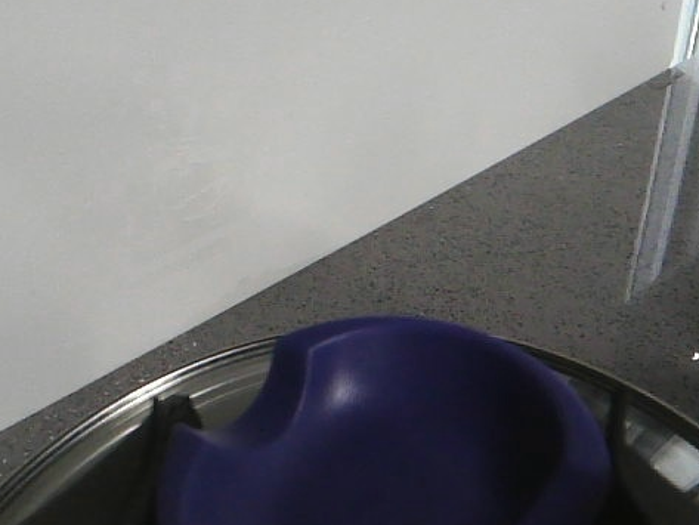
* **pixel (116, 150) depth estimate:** 35.7cm
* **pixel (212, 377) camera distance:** 20.3cm
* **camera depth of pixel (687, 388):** 37.3cm
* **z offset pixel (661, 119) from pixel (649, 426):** 42.5cm
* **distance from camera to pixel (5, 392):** 37.4cm
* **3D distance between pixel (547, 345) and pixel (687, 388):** 7.3cm
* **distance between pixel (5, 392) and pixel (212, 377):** 22.0cm
